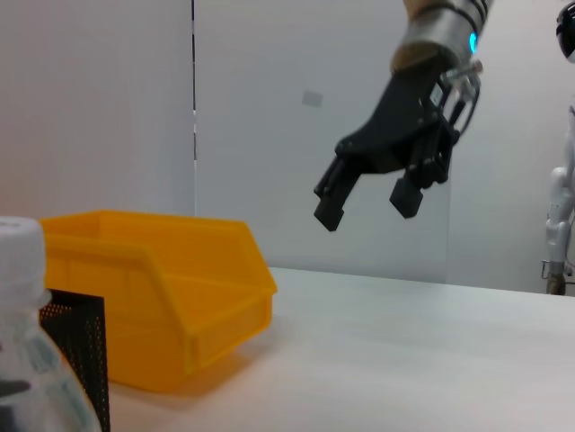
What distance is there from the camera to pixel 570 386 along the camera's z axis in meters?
0.450

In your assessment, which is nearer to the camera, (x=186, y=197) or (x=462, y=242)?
(x=186, y=197)

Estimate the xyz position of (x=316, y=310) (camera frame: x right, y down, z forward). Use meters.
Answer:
(0.042, 0.109, 0.645)

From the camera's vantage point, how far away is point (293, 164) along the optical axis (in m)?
0.841

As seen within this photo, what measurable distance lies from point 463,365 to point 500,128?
2059 millimetres

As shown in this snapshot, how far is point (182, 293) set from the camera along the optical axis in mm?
544

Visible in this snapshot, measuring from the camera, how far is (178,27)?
2.740 ft

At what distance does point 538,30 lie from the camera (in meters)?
2.248

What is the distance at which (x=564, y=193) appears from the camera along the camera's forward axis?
208.5cm

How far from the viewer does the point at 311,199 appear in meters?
0.838

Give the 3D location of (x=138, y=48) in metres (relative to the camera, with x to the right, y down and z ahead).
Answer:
(-0.193, -0.230, 0.746)

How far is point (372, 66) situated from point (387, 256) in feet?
0.911

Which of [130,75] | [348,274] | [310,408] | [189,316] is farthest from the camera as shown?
[348,274]

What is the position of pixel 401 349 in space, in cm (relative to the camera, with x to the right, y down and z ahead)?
(11.5, 12.6, 52.7)

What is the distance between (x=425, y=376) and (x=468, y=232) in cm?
208.1

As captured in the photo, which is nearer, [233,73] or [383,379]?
[383,379]

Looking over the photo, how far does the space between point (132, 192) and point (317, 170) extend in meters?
0.273

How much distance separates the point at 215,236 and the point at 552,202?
196.4cm

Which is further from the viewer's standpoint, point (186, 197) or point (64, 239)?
point (186, 197)

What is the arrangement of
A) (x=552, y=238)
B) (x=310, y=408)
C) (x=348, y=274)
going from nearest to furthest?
(x=310, y=408)
(x=348, y=274)
(x=552, y=238)

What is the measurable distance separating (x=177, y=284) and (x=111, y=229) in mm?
99

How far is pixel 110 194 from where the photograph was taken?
27.91 inches

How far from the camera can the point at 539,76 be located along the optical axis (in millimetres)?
2270
